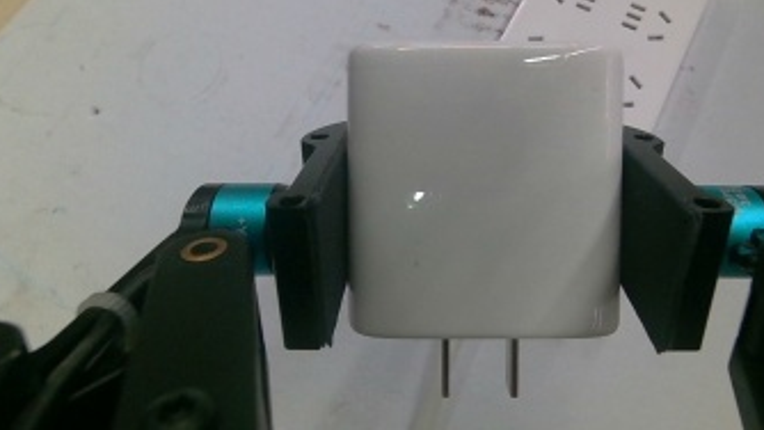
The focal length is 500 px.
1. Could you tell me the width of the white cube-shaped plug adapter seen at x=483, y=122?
Width-wise, the white cube-shaped plug adapter seen at x=483, y=122 comes in at 4.6 cm.
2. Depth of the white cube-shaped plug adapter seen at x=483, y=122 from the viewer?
Seen from the camera, the white cube-shaped plug adapter seen at x=483, y=122 lies at a depth of 8.4 cm.
